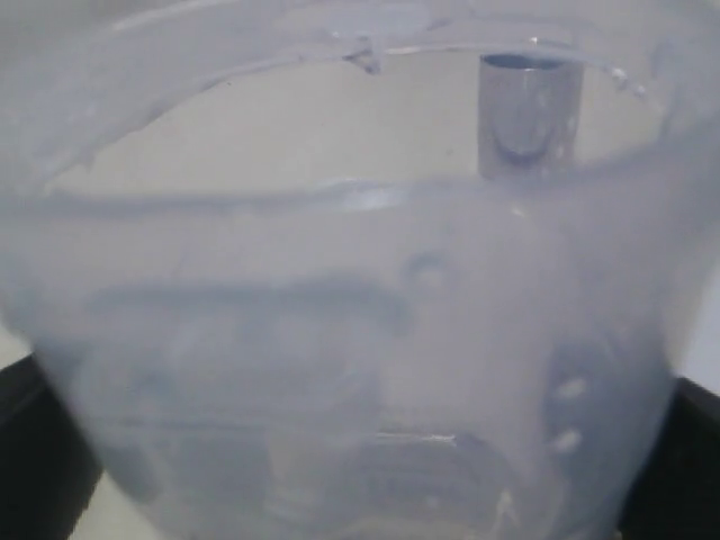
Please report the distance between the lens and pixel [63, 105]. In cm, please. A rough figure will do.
about 49 cm
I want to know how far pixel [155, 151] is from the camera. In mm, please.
about 468 mm
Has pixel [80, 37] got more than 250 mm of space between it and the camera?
yes
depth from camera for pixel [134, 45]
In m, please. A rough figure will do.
about 0.54 m
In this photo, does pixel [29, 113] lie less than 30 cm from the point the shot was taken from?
no
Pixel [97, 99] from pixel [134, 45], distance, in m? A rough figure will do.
about 0.07 m
